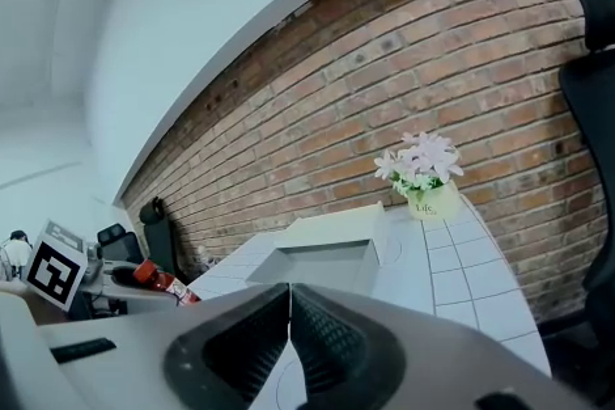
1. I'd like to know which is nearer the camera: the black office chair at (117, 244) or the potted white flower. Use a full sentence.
Between the black office chair at (117, 244) and the potted white flower, the one closer to the camera is the potted white flower.
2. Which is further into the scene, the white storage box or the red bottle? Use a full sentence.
Given the white storage box and the red bottle, the farther one from the lens is the white storage box.
